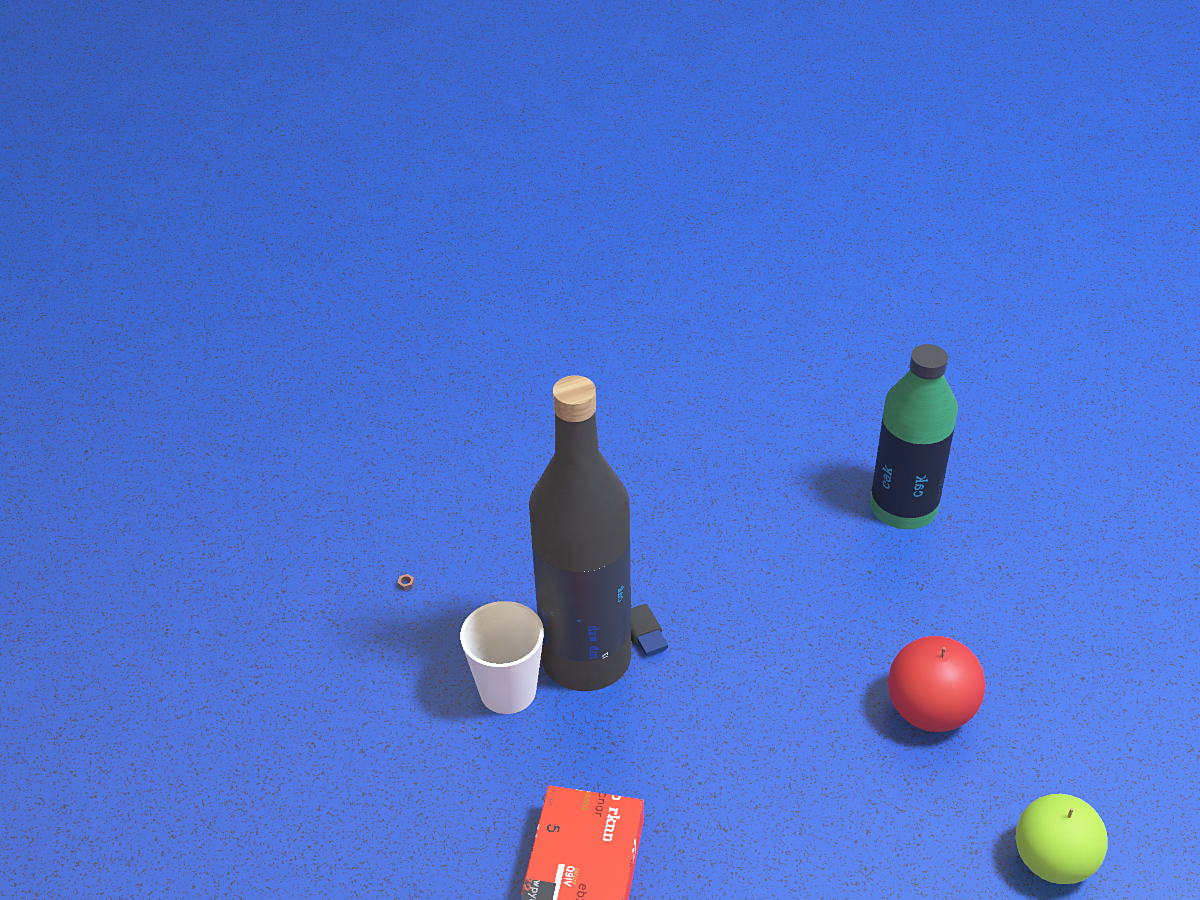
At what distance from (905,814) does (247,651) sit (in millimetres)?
556

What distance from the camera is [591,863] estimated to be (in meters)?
1.120

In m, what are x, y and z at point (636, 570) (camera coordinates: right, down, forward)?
(0.032, 0.106, 1.358)

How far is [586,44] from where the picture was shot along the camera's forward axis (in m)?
1.993

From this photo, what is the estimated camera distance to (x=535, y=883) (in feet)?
3.640

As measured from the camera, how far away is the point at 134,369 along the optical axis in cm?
156.2

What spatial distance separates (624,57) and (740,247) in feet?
1.371

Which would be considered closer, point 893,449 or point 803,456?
point 893,449

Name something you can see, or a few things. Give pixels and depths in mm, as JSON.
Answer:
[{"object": "plug", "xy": [647, 630], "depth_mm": 1295}, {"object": "cup", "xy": [502, 644], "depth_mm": 1263}]

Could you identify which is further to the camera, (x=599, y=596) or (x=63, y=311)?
(x=63, y=311)

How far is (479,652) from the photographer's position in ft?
4.105

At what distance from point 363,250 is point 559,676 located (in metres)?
0.633

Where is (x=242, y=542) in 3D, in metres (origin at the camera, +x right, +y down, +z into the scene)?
(-0.322, 0.083, 1.391)

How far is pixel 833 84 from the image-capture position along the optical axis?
191.3 centimetres

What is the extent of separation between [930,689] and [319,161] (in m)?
1.007

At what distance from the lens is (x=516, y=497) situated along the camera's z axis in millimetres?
1424

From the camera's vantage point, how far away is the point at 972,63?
1941mm
